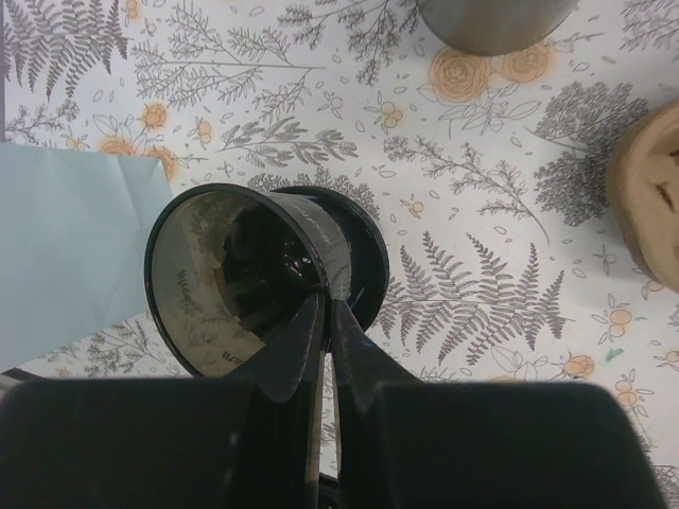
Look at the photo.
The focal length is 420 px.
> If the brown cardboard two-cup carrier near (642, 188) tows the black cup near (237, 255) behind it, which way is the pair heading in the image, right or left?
right
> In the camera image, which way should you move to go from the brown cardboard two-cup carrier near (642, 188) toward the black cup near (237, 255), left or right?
left
